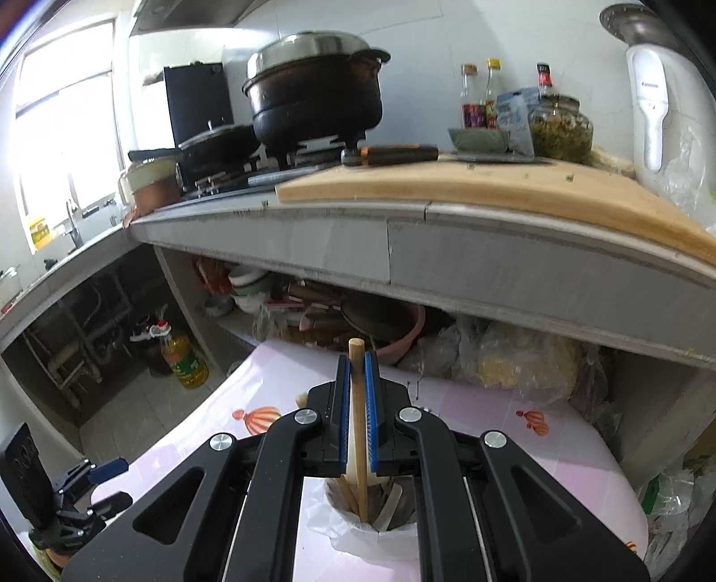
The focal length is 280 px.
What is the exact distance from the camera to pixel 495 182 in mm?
160

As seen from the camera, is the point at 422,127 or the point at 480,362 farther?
the point at 422,127

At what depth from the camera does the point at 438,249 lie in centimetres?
19.0

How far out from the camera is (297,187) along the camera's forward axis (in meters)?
0.249

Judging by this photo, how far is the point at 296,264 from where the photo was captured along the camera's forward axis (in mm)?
290

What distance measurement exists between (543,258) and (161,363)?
58.77 inches

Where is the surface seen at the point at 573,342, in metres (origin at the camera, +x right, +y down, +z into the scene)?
(0.362, 0.078, 0.345)

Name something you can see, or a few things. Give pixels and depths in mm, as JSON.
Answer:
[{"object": "cutting board", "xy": [492, 193], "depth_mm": 159}, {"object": "holder", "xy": [372, 528], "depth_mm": 129}, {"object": "wooden chopstick", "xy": [358, 425], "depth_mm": 135}]

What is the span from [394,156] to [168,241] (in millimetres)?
557

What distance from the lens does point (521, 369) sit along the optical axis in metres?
0.349

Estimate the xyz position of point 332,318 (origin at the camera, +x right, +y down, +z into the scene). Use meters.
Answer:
(-0.051, 0.052, 0.618)

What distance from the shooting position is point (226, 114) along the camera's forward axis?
37.02 inches

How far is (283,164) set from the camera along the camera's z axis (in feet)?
1.570

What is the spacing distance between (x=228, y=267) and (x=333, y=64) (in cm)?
88.3

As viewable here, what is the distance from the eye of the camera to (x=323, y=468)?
0.218 feet

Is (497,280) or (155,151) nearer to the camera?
(497,280)

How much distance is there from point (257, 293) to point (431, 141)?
650 mm

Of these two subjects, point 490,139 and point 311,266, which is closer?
point 311,266
